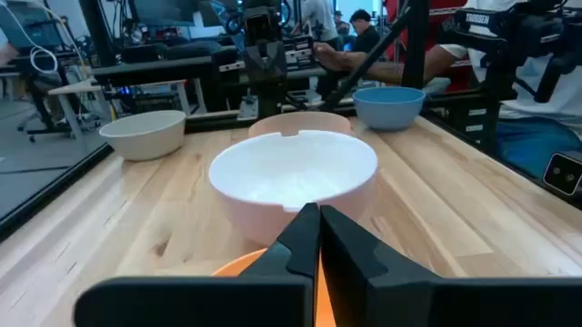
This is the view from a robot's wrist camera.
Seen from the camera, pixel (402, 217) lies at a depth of 36.4cm.
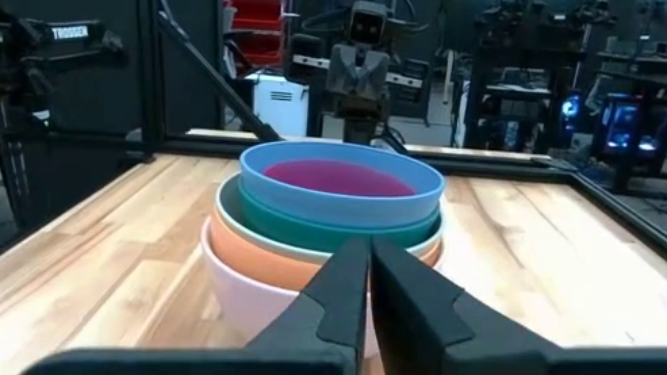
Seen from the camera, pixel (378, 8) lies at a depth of 57.6cm.
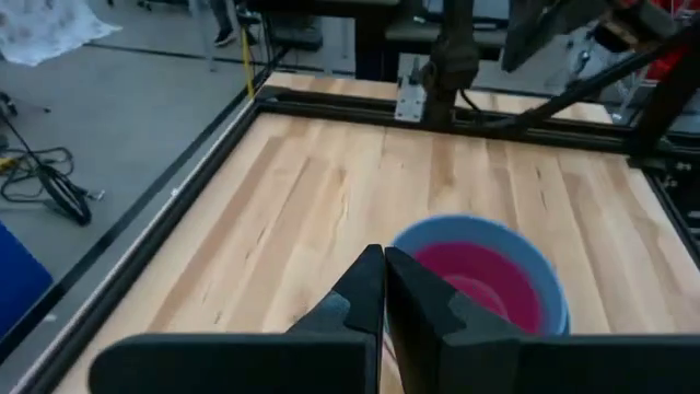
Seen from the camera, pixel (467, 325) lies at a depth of 6.0cm.
